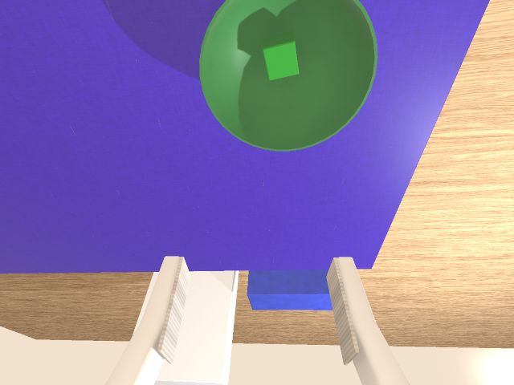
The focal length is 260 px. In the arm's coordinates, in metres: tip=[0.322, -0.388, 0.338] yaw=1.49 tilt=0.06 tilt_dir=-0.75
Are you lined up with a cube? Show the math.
Cube: pixel (280, 55)
Spot straight below the gripper: (266, 64)
Error right in the picture: about 0.016 m
Error up in the picture: about 0.009 m
Picture right, in the arm's axes = (cos(yaw), sin(yaw)) = (cos(1.49), sin(1.49)) = (0.081, 0.997)
Picture up, in the arm's axes = (-sin(yaw), cos(yaw)) = (-0.997, 0.081)
Move = error right * picture right + error up * picture up = 0.016 * (0.081, 0.997) + 0.009 * (-0.997, 0.081) = (-0.008, 0.017) m
Goal = tip + move = (0.322, -0.388) + (-0.008, 0.017) = (0.314, -0.371) m
Length of the move = sqrt((-0.008)^2 + 0.017^2) = 0.019 m
Lined up (within 0.02 m)? 0.019 < 0.02, so yes
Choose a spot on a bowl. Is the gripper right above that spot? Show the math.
Bowl: pixel (295, 99)
Spot straight below the gripper: (266, 64)
Error right in the picture: about 0.042 m
Error up in the picture: about -0.061 m
Picture right, in the arm's axes = (cos(yaw), sin(yaw)) = (cos(1.49), sin(1.49)) = (0.081, 0.997)
Picture up, in the arm's axes = (-sin(yaw), cos(yaw)) = (-0.997, 0.081)
Move = error right * picture right + error up * picture up = 0.042 * (0.081, 0.997) + (-0.061) * (-0.997, 0.081) = (0.064, 0.037) m
Goal = tip + move = (0.322, -0.388) + (0.064, 0.037) = (0.386, -0.351) m
Length of the move = sqrt(0.064^2 + 0.037^2) = 0.074 m
Lined up (within 0.02 m)? 0.074 >= 0.02, so no
